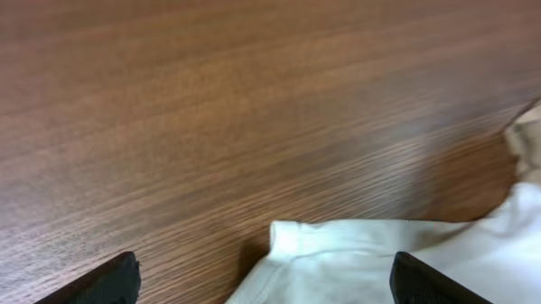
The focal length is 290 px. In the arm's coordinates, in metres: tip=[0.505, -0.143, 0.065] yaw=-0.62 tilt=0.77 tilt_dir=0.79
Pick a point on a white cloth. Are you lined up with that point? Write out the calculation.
White cloth: at (316, 283)
Going straight down, the gripper lands at: (246, 261)
Error right in the picture ≈ 0.040 m
Error up in the picture ≈ -0.012 m
Picture right, in the arm's axes = (cos(yaw), sin(yaw)) = (cos(-0.62), sin(-0.62)) = (0.814, -0.581)
Picture up, in the arm's axes = (-sin(yaw), cos(yaw)) = (0.581, 0.814)
Move = error right × picture right + error up × picture up = 0.040 × (0.814, -0.581) + (-0.012) × (0.581, 0.814) = (0.026, -0.033) m
Target = tip + move = (0.505, -0.143) + (0.026, -0.033) = (0.531, -0.176) m
Distance to move = √(0.026² + (-0.033)²) = 0.042 m
Lined up (within 0.02 m)? 0.042 ≥ 0.02, so no
